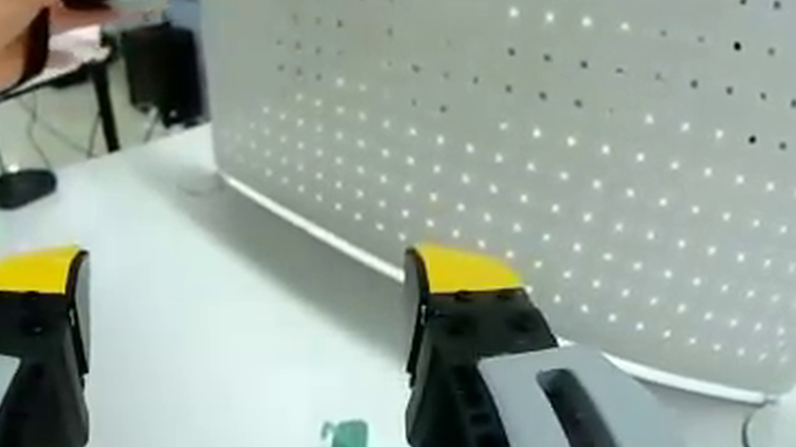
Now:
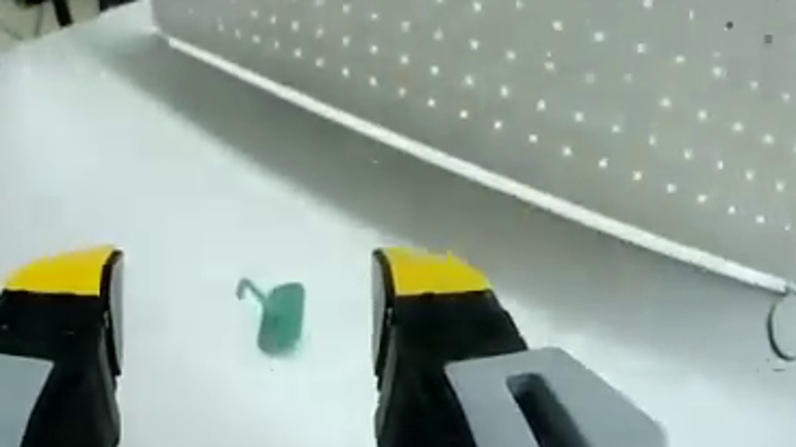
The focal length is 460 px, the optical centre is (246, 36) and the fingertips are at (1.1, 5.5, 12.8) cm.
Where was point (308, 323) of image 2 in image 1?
out of view
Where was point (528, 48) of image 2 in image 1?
[539, 195]
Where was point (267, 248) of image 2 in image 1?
[329, 385]
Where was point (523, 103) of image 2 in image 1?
[531, 235]
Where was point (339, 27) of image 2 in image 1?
[379, 167]
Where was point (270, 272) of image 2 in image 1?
[336, 409]
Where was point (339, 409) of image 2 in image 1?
out of view
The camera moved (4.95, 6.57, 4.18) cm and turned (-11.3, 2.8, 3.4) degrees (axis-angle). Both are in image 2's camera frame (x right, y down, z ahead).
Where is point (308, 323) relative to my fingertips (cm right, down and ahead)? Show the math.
Same point in image 1: out of view, so can't triangulate
Depth by eye ≈ 20.6 cm
Right of the camera ≈ 3.3 cm
Down from the camera ≈ 15.0 cm
From the fingertips = (right, down, depth) - fingertips = (3.3, 15.0, 20.6) - (1.1, 5.5, 12.8) = (2.2, 9.5, 7.8) cm
Would the fingertips close on that exact spot? no
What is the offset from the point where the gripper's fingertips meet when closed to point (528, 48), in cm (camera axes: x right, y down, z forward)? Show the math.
Same point in image 1: (539, 195)
Lens distortion: too large to triangulate
Depth by eye ≈ 23.0 cm
Right of the camera ≈ 16.3 cm
Down from the camera ≈ 0.7 cm
From the fingertips = (right, down, depth) - fingertips = (16.3, 0.7, 23.0) - (1.1, 5.5, 12.8) = (15.2, -4.8, 10.2) cm
Would the fingertips close on that exact spot? no
